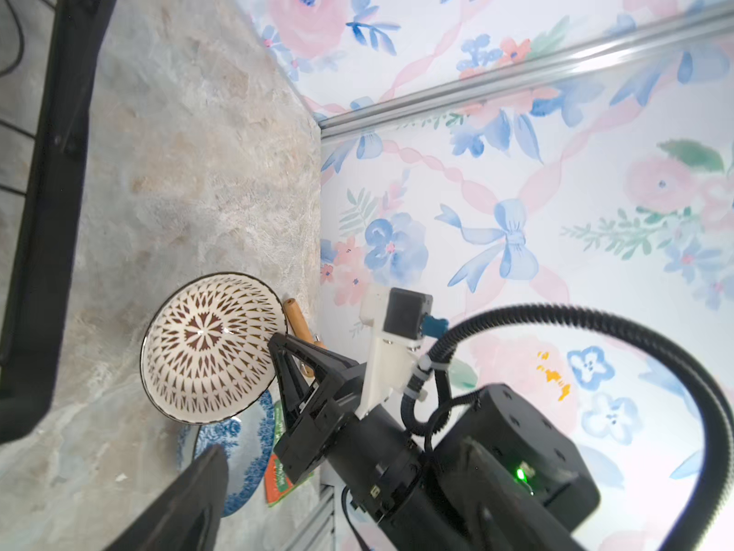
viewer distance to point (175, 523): 6.2 centimetres
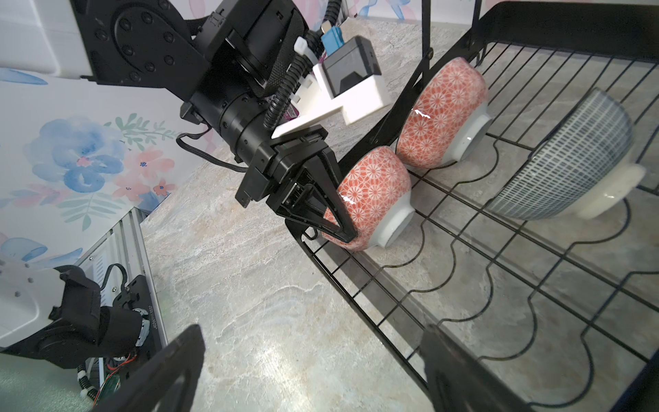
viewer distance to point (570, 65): 29.9 centimetres
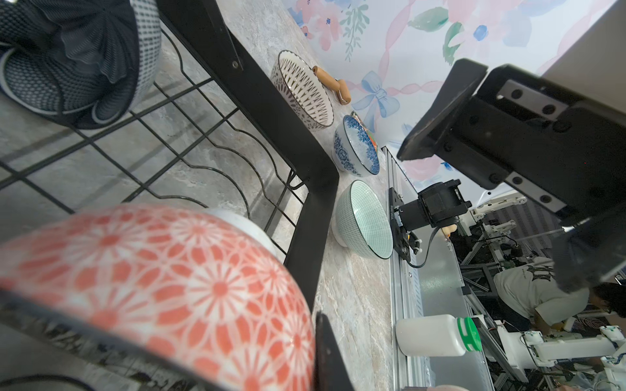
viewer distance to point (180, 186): 17.9 centimetres
